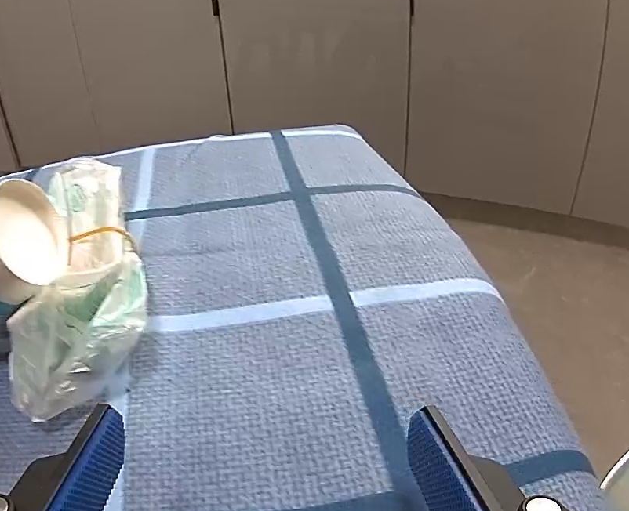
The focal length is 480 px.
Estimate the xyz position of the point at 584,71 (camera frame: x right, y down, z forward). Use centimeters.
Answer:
(59.1, -40.2, 87.7)

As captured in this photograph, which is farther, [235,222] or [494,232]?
[494,232]

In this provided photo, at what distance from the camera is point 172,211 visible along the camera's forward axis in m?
0.307

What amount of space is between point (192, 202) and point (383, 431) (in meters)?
0.205

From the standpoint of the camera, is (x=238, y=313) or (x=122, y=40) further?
(x=122, y=40)

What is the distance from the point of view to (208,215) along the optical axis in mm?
301

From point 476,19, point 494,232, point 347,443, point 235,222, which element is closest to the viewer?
point 347,443

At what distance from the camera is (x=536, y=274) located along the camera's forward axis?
1.033 m

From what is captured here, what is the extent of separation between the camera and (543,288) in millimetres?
999

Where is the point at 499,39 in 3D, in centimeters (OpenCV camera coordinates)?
(39.8, -45.6, 89.7)

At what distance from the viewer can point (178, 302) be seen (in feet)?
0.772

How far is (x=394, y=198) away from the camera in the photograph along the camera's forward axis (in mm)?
313

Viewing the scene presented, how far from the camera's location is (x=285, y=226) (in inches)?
11.36

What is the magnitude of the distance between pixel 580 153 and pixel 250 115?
0.796m

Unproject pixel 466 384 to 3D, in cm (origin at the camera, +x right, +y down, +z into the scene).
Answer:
(6.4, 5.2, 19.0)

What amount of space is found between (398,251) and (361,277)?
0.031 meters

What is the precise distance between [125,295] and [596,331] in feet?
3.205

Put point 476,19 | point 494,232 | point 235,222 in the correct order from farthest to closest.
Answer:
point 494,232, point 476,19, point 235,222

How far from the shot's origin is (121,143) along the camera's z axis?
128.1 cm

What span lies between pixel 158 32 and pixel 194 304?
1.055 meters

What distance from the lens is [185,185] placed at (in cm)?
33.4

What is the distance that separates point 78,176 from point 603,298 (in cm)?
107.9
